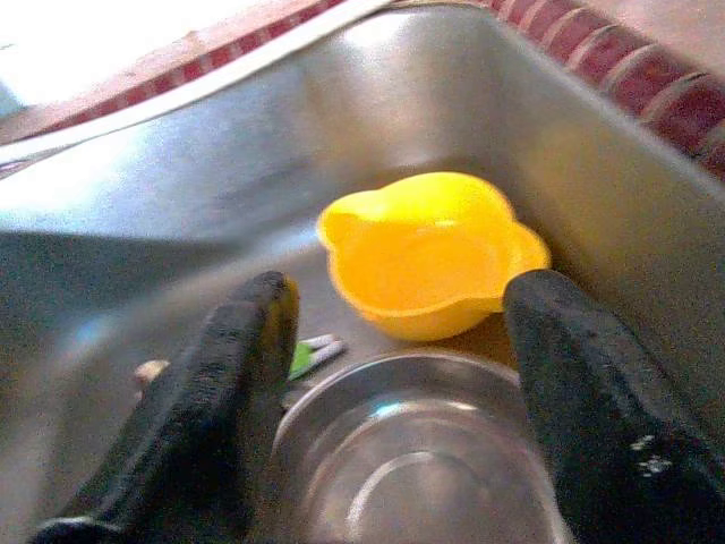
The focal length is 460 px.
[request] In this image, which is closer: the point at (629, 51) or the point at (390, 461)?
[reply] the point at (629, 51)
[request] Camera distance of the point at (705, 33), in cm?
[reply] 13.9 centimetres
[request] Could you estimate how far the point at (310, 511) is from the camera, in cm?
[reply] 22.8 centimetres
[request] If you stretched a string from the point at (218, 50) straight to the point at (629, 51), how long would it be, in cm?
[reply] 22.2 centimetres
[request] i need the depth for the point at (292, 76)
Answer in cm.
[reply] 26.2 centimetres
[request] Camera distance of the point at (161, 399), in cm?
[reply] 6.0 centimetres
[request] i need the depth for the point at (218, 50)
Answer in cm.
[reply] 27.2 centimetres
